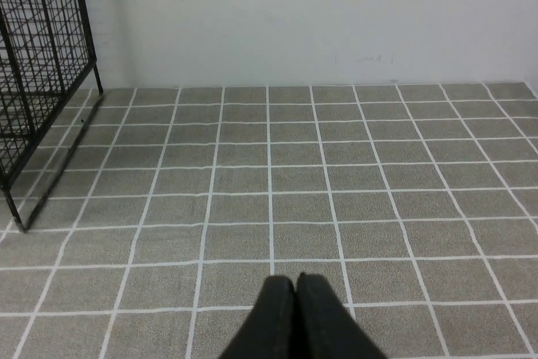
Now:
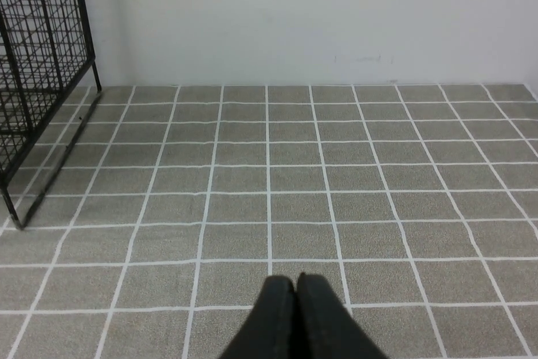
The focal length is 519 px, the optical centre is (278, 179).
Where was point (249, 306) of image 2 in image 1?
[251, 306]
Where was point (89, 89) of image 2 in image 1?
[90, 91]
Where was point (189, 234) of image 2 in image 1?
[192, 236]
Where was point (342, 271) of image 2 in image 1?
[344, 271]
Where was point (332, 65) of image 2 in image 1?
[332, 65]
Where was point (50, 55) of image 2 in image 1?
[51, 58]
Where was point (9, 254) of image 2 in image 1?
[12, 256]
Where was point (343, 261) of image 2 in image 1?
[345, 261]
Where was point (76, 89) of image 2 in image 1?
[78, 91]
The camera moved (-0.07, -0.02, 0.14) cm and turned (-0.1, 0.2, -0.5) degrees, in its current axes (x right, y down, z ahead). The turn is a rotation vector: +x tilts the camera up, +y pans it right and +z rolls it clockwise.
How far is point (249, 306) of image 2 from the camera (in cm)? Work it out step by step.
Same point in image 1: (251, 306)
Lens distortion: small
With the camera's turn undone = (251, 306) rotated by (0.1, -0.2, 0.5) degrees = (248, 305)
Parallax in x = 248 - 249 = -1 px, too small to triangulate
Estimated depth: about 32.7 cm
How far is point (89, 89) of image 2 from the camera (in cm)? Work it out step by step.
Same point in image 1: (90, 91)
Lens distortion: small
With the camera's turn undone = (90, 91) rotated by (0.1, -0.2, 0.5) degrees = (89, 88)
Parallax in y = 88 - 89 = -1 px, too small to triangulate
Estimated depth: about 58.1 cm
